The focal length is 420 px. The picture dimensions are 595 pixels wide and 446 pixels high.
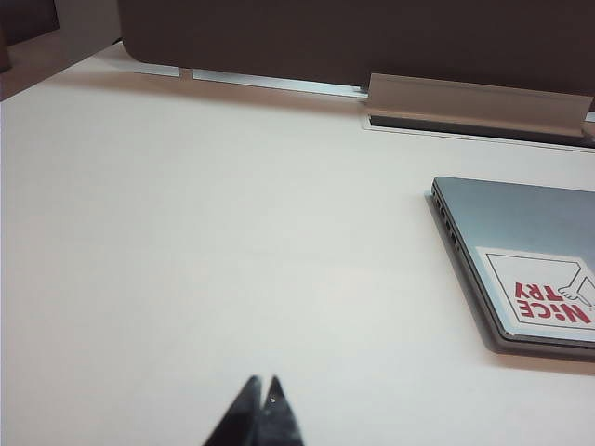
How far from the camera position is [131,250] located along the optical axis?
346 mm

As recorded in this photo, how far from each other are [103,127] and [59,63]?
3.29m

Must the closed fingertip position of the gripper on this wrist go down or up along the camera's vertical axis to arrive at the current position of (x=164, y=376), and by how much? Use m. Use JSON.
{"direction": "down", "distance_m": 0.053}

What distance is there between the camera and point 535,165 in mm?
574

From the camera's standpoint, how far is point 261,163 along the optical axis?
1.646 feet

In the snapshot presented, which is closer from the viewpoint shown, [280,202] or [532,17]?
[280,202]

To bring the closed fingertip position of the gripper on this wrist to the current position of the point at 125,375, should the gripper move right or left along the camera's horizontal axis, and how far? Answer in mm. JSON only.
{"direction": "left", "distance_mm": 97}

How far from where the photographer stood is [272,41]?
0.71m

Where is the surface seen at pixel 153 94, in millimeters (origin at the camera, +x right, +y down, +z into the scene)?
(-242, -207, 677)

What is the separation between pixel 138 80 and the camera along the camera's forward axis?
2.383ft

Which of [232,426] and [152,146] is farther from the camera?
[152,146]

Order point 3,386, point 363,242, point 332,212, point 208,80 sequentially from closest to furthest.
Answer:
point 3,386
point 363,242
point 332,212
point 208,80

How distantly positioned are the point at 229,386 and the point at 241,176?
0.27 m

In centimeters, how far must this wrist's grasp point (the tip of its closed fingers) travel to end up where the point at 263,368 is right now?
17.6

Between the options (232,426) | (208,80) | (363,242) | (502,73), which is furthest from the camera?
(208,80)

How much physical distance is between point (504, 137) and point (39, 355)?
65.9 cm

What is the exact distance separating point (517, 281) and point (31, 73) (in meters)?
3.52

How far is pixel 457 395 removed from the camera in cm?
25.8

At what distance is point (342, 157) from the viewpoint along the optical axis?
54.0 cm

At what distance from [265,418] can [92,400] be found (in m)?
0.19

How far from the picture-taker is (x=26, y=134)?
51.0 centimetres

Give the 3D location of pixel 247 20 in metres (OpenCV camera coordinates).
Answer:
(-0.094, -0.330, 0.689)

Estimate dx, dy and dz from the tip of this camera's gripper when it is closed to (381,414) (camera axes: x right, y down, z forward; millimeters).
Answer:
(53, 71, 148)

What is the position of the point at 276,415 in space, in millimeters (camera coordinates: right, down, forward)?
(-6, 39, 85)

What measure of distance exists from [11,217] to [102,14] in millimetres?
2458

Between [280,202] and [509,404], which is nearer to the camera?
[509,404]

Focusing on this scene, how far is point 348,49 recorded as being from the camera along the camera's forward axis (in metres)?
0.70
